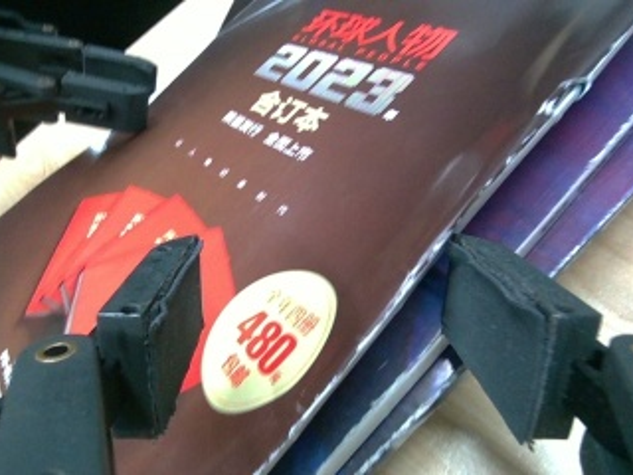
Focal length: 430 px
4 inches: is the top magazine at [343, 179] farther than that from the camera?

yes

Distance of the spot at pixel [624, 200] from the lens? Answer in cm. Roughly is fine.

About 12 centimetres.

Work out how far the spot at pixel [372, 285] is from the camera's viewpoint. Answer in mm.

The spot at pixel [372, 285] sits about 117 millimetres away.

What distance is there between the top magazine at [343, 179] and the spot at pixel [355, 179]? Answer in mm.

Looks like 4 millimetres.

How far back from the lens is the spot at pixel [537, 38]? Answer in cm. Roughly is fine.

The spot at pixel [537, 38] sits about 14 centimetres away.

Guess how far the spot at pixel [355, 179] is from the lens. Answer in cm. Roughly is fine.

The spot at pixel [355, 179] sits about 14 centimetres away.

